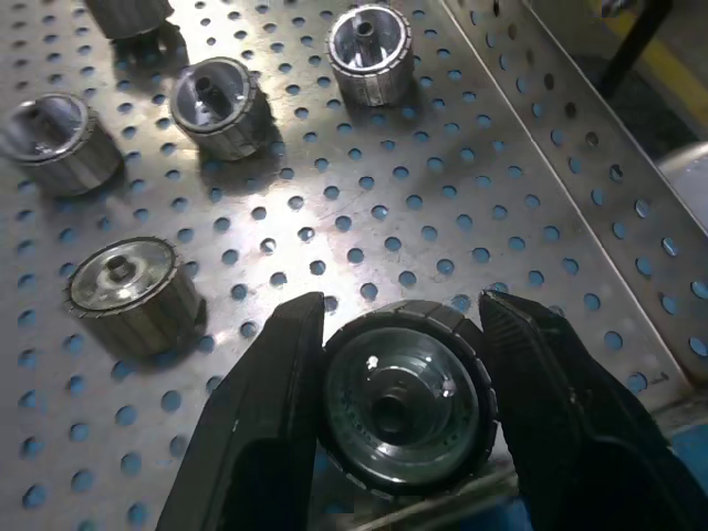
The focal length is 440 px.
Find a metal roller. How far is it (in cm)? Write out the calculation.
Location: (370, 41)
Opposite edges: (328, 59), (412, 51)
Size in the image = √((412 − 328)² + (59 − 51)²) = 84 px
Physical size ≈ 3.5 cm
Distance = focal length × physical size ÷ size in the image = 440 × 3.5 ÷ 84 = 18.3 cm
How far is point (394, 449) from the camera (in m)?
0.092
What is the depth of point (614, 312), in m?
0.152
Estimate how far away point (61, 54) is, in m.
0.212
